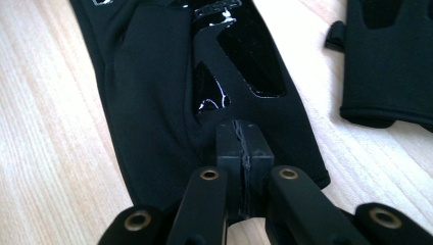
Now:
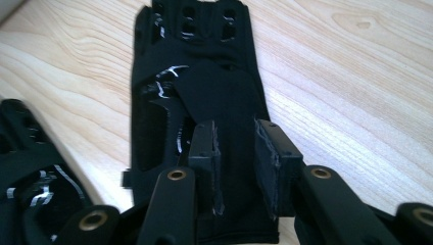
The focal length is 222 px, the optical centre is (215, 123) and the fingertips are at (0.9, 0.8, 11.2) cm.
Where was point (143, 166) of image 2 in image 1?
[370, 24]
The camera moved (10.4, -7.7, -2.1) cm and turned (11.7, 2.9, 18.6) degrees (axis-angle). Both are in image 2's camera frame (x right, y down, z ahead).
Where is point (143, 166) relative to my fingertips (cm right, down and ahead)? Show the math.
In image 1: (370, 24)
Lens distortion: small
With the camera's turn undone = (370, 24) rotated by (-11.7, -2.9, -18.6) degrees = (314, 39)
Disparity in x = 314 - 143 = 171 px
Pixels from centre = 314 - 215 = 99 px
Depth = (focal length * move right - pixels from centre * move ahead) / disparity = (222 * 10.4 - 99 * (-2.1)) / 171 = (2308.8 - (-207.9)) / 171 = 2516.7 / 171 = 14.7 cm
Right of the camera = (x - centre x) * depth / focal length = (143 - 215) * 14.7 / 222 = -4.8 cm
Down from the camera = (y - centre y) * depth / focal length = (166 - 123) * 14.7 / 222 = 2.8 cm
Offset = (right, down, depth) - fingertips = (-4.8, 2.8, 14.7) - (0.9, 0.8, 11.2) = (-5.7, 2.0, 3.5) cm
Between the fingers? no
